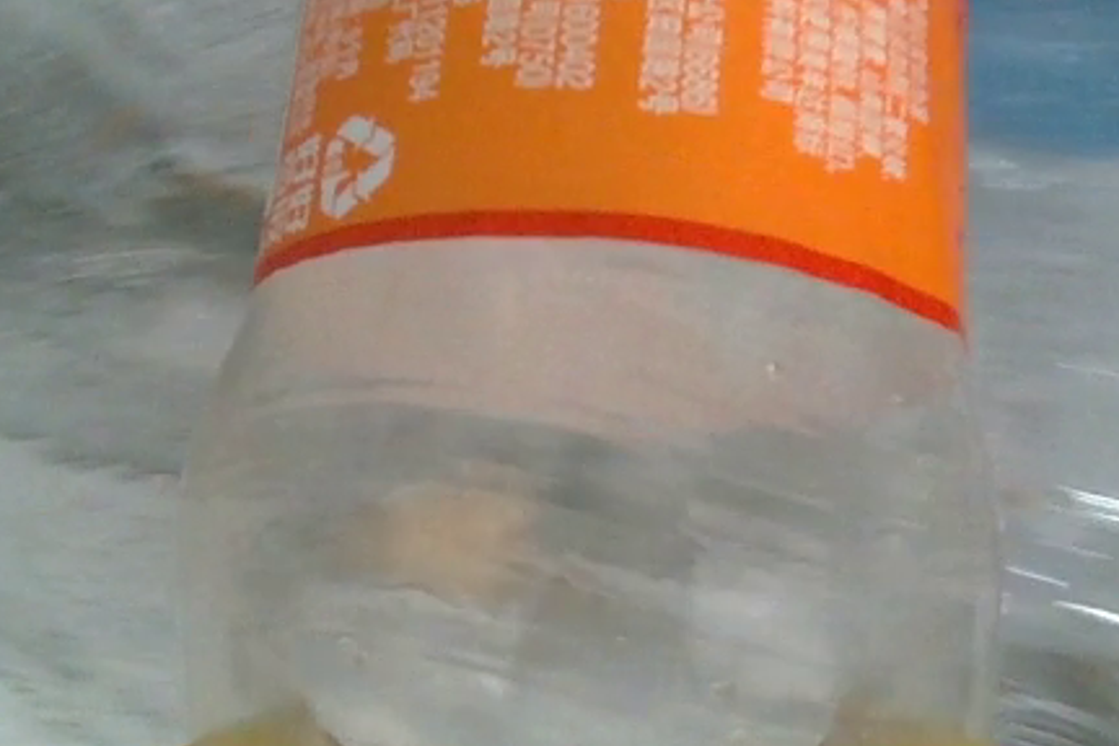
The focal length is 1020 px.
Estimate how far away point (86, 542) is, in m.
0.149
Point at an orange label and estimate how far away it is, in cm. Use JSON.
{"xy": [628, 3], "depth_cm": 6.7}
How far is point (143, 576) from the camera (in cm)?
15.1
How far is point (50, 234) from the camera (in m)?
0.153
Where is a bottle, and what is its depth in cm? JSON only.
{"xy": [591, 560], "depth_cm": 5.9}
